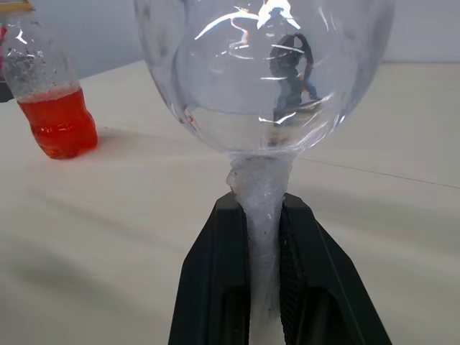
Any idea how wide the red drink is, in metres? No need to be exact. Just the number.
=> 0.06
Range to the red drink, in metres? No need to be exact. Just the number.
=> 0.30
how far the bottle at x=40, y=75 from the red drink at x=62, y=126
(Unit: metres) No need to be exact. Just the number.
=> 0.05
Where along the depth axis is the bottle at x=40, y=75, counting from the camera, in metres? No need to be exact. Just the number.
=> 0.27
